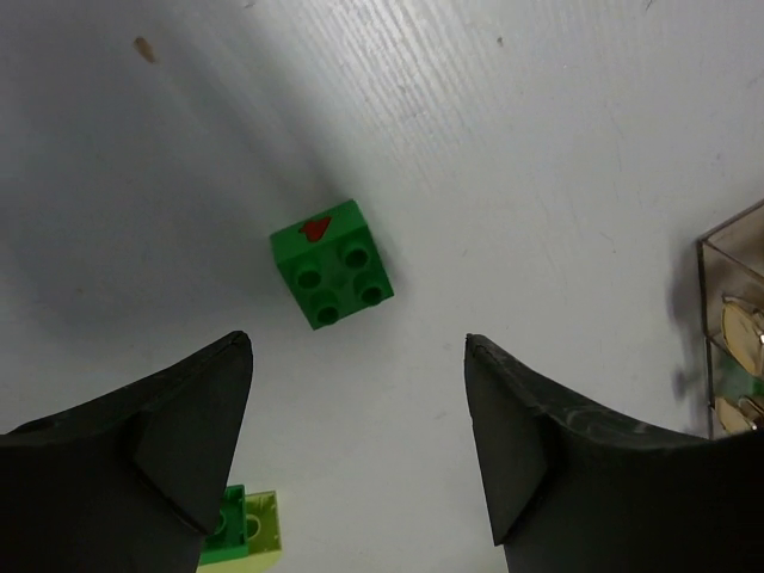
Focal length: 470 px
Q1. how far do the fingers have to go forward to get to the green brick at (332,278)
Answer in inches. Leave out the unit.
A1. 0.7

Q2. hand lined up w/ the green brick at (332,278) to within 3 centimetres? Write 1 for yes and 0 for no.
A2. 1

